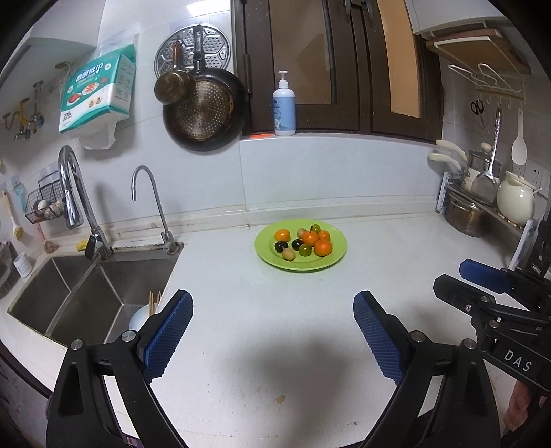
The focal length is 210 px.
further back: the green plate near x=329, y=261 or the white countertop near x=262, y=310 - the green plate
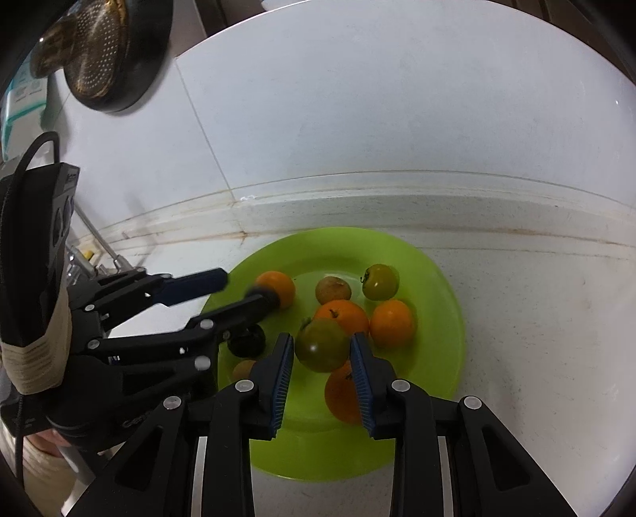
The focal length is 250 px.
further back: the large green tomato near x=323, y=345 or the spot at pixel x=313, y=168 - the spot at pixel x=313, y=168
